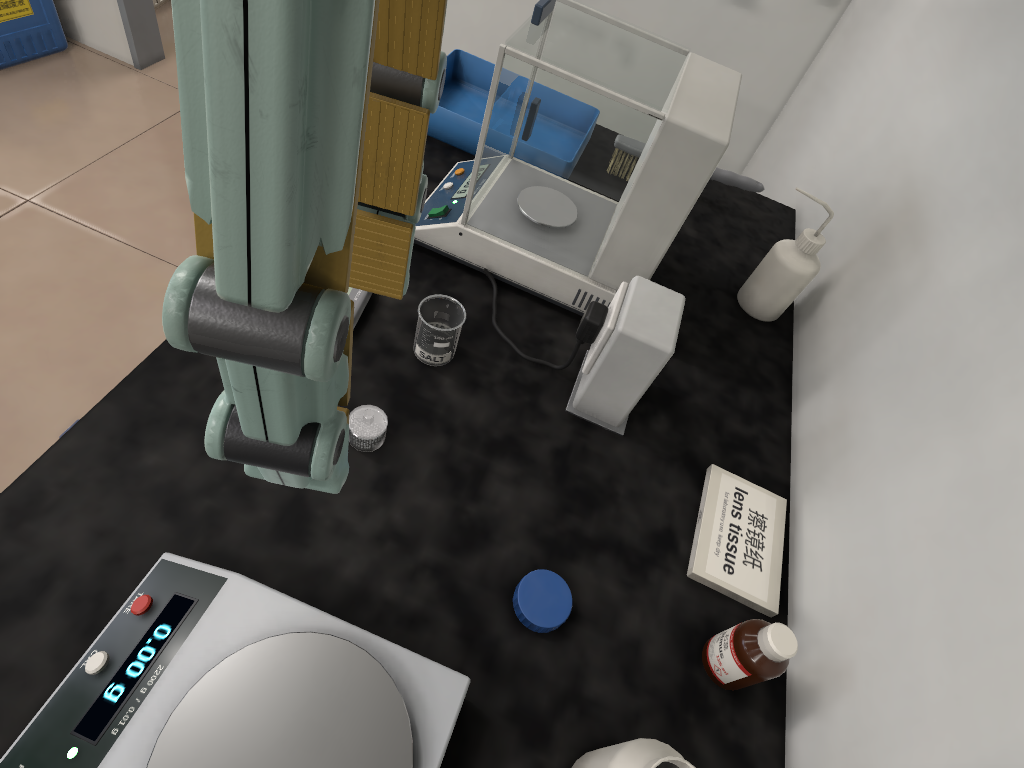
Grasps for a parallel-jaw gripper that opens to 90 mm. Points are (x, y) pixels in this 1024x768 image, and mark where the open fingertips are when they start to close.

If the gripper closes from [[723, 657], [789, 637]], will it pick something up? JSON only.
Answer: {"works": true}

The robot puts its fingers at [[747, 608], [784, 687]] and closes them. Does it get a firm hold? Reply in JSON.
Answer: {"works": true}

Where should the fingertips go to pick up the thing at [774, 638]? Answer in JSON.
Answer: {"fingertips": [[737, 616], [785, 681]]}

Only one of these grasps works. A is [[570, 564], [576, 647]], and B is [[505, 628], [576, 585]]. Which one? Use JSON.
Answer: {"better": "B", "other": "slips"}

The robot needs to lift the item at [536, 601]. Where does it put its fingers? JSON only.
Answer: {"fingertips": [[513, 572], [568, 633]]}

